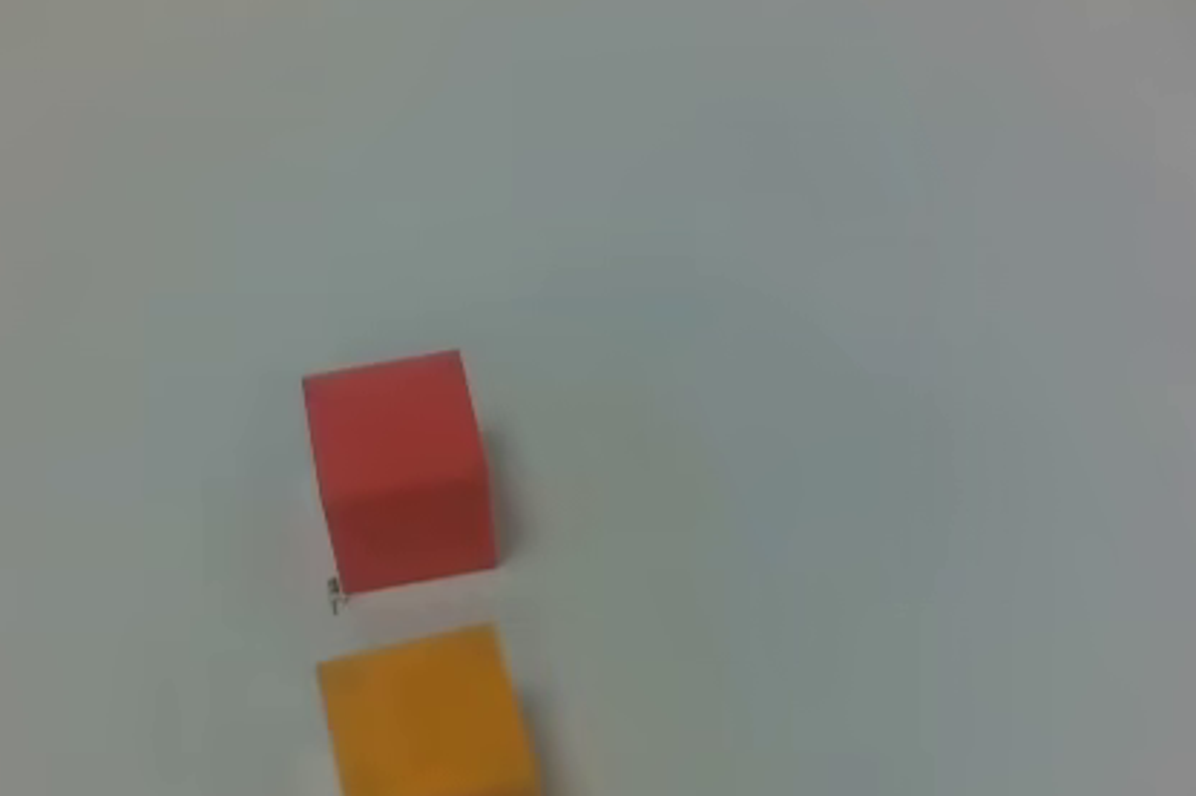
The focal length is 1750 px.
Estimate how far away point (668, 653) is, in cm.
43.7
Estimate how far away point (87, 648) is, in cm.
44.5
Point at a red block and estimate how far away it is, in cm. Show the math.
Location: (395, 469)
Endpoints: (383, 364), (423, 579)
Span in the image = sqrt((423 - 383)^2 + (579 - 364)^2) = 219 px
Actual span: about 5.6 cm
Distance from the camera = focal length * actual span / span in the image = 1750 * 5.6 / 219 = 44.7 cm
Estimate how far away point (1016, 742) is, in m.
0.418
